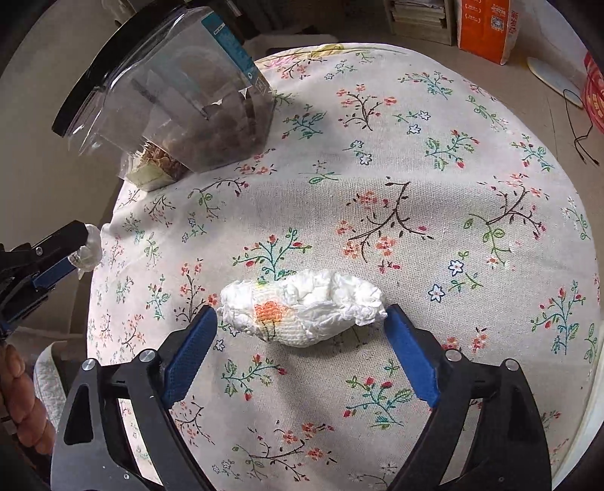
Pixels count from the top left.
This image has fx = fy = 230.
| the spot at pixel (236,88)-the orange flower near (269,311) closer to camera | The orange flower near (269,311). |
| camera depth of the spot at pixel (119,260) | 9.5 in. |
| the spot at pixel (268,85) camera depth | 7.4 in. |
| farther target (the spot at pixel (176,280), the spot at pixel (308,426)) | The spot at pixel (176,280). |
